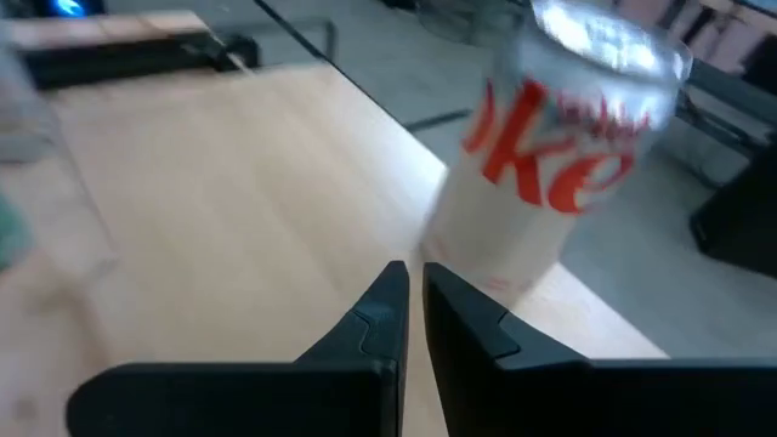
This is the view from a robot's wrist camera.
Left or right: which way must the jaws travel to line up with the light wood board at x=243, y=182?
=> The light wood board at x=243, y=182? left.
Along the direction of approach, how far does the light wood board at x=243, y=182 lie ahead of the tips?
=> About 11.9 centimeters along the axis.
